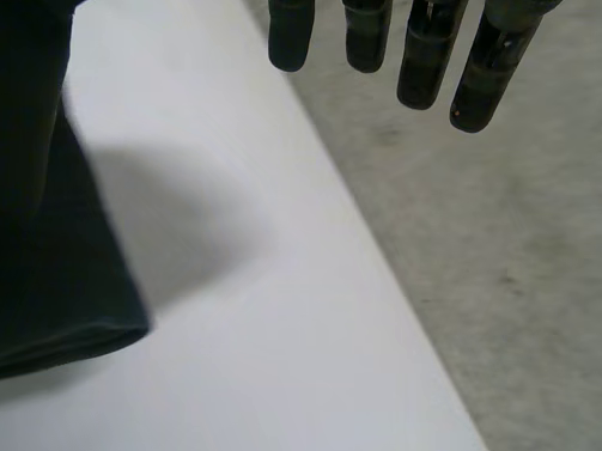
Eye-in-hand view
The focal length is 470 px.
Input: closer to camera: the spot at pixel x=372, y=412 or the spot at pixel x=448, y=212?
Output: The spot at pixel x=372, y=412 is closer.
Input: Need depth of the spot at pixel x=455, y=86 from the camera. (in inches)
Output: Maybe 19.8 in.
Input: Which object, the spot at pixel x=342, y=263 or the spot at pixel x=481, y=371, has more distance to the camera?
Output: The spot at pixel x=481, y=371 is the farther one.
Input: What's the extra depth of the spot at pixel x=473, y=284 beyond the spot at pixel x=182, y=6 in inches?
Output: The gap is 4.6 in.
Input: Checking: how far is the spot at pixel x=342, y=263 from the spot at pixel x=455, y=86 in inches?
Output: I get 8.8 in.
Input: Work out how far the spot at pixel x=182, y=6 is from the spot at pixel x=481, y=371. (in inches)
Output: Roughly 19.3 in.
